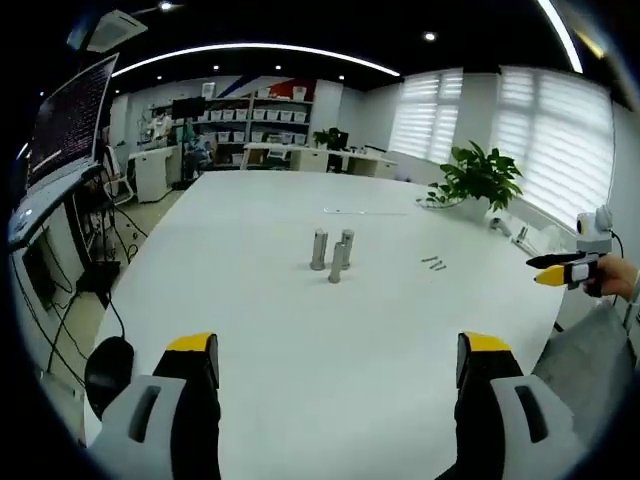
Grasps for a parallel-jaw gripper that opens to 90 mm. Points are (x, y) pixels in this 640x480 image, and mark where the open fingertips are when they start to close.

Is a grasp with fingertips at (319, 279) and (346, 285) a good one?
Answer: No

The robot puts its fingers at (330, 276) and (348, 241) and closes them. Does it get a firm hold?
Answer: Yes

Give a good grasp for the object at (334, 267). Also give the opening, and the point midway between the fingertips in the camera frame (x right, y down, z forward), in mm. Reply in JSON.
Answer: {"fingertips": [[326, 253], [351, 262]], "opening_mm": 37, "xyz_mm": [5, 18, 289]}

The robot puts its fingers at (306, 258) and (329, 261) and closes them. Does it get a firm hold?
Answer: No

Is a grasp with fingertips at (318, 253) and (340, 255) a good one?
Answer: No

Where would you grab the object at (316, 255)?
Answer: [[307, 251], [329, 253]]

